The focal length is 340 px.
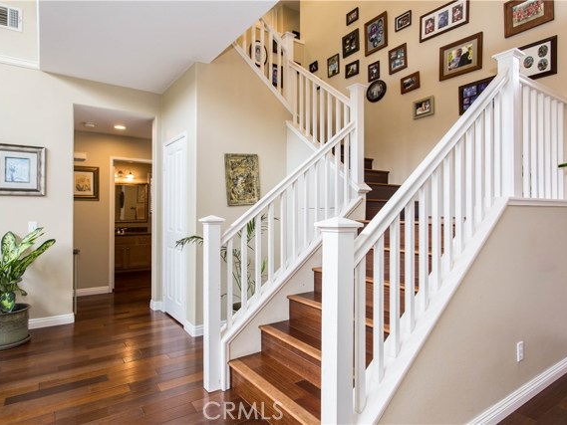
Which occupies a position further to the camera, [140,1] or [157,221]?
[157,221]

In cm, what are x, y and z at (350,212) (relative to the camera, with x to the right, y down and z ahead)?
(59, 0, 295)

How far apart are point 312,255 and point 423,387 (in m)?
1.31

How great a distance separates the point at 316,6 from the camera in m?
5.19

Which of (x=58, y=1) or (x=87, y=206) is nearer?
(x=58, y=1)

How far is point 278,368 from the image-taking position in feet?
7.20

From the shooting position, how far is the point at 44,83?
136 inches

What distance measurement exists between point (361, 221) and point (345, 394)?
1762 mm

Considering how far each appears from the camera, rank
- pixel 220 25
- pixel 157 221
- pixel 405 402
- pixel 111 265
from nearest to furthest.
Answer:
1. pixel 405 402
2. pixel 220 25
3. pixel 157 221
4. pixel 111 265

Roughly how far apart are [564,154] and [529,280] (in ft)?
3.60

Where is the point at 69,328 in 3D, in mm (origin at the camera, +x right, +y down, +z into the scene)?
(-2203, 1199, 3447)

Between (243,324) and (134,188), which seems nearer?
(243,324)

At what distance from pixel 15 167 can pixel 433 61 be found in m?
4.42

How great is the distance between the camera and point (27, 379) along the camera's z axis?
2410 millimetres

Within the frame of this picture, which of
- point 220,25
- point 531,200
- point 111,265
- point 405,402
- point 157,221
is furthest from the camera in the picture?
point 111,265

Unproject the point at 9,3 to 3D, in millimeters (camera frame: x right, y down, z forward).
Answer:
(-2731, -2085, 3337)

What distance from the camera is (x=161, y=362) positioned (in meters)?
2.69

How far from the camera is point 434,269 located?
1746mm

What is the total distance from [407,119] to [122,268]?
18.6 feet

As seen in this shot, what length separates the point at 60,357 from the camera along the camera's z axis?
2.77 metres

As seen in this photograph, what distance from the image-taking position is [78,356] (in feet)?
9.16

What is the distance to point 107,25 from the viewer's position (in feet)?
8.45

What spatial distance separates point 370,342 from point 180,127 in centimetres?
283
